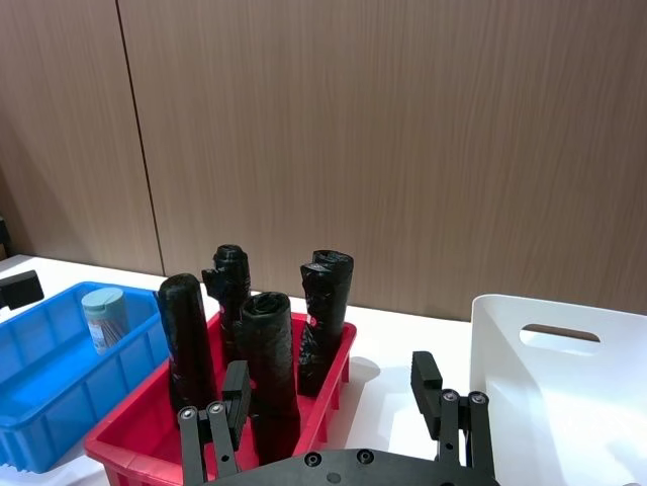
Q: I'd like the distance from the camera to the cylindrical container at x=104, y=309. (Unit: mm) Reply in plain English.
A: Measured from the camera, the cylindrical container at x=104, y=309 is 497 mm away.
